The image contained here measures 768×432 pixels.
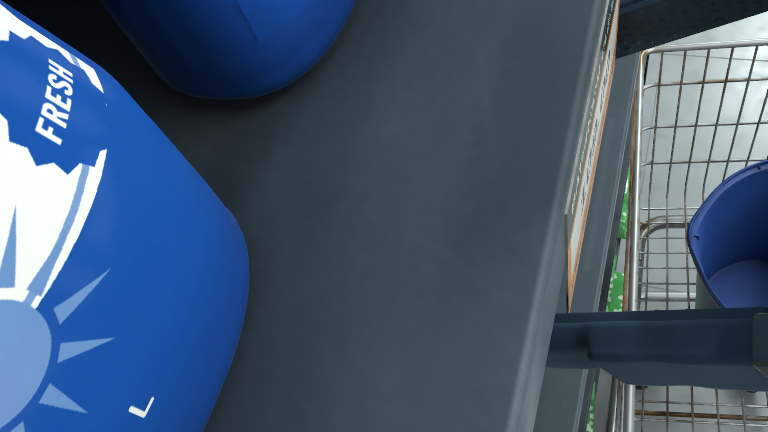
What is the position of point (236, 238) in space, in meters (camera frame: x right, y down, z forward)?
(-0.034, 0.005, 0.166)

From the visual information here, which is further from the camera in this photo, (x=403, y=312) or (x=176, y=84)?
(x=176, y=84)

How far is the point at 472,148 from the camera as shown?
17.9cm

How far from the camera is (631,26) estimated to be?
0.256 metres

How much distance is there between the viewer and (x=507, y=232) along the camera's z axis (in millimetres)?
166

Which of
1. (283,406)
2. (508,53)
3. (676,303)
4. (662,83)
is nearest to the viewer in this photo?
(283,406)

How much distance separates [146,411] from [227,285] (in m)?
0.032

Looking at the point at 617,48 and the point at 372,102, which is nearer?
the point at 372,102

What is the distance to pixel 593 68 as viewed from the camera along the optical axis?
0.615ft

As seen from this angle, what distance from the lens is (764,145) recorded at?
156.4 cm

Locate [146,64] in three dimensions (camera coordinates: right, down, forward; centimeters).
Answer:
(-7.2, -4.6, 21.8)

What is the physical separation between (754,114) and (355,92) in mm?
1644

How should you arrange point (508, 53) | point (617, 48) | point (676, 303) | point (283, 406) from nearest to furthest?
point (283, 406) < point (508, 53) < point (617, 48) < point (676, 303)

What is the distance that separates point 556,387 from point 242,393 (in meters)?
0.401

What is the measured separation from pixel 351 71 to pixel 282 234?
0.051m

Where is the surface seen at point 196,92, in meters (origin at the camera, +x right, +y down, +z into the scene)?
(-0.051, -0.034, 0.197)

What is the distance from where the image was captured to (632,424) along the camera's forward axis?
1.804ft

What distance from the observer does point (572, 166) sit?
0.568 feet

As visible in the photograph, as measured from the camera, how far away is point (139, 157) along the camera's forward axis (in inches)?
4.93

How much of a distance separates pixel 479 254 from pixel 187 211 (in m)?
0.065

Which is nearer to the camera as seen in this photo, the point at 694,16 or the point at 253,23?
the point at 253,23

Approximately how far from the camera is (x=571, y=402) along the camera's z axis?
0.515 meters

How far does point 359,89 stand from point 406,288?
6.0cm
